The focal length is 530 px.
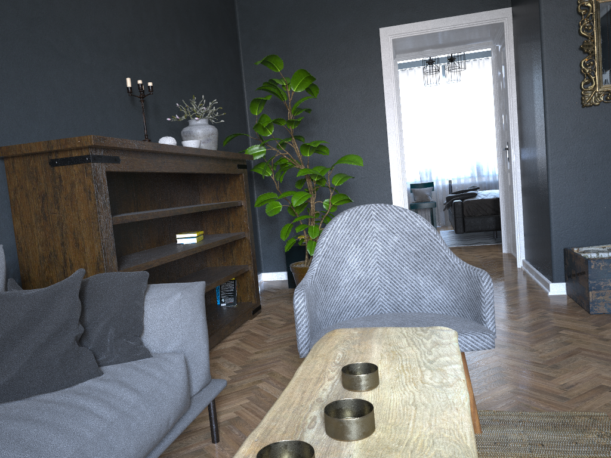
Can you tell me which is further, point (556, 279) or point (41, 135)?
point (556, 279)

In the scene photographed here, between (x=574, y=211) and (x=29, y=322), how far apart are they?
3.41 m

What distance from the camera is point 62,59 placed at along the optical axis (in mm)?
2605

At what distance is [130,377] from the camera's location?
1.52 meters

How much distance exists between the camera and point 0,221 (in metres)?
2.16

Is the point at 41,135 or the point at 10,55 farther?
the point at 41,135

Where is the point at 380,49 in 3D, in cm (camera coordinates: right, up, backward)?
(69, 173, -488)

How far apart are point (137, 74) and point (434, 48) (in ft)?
11.4

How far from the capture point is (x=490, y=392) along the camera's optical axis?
2.15m

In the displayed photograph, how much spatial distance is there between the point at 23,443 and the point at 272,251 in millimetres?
4206

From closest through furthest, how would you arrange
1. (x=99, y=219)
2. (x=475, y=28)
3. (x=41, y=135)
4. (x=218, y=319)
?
(x=99, y=219), (x=41, y=135), (x=218, y=319), (x=475, y=28)

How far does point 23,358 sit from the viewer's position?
1334mm

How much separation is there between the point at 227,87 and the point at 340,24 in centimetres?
122

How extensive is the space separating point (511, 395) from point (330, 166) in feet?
10.9

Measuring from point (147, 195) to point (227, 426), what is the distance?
5.41ft

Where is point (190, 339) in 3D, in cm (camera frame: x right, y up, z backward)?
(-39, -35, -180)

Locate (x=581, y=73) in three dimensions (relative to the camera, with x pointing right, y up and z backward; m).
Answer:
(1.83, 1.09, -3.51)

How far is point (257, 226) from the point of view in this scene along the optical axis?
533 centimetres

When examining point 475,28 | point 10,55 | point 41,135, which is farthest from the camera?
point 475,28

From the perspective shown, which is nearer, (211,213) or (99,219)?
(99,219)

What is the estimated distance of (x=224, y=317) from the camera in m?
3.51

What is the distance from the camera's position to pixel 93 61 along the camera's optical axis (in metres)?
2.85

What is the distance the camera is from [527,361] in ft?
8.05
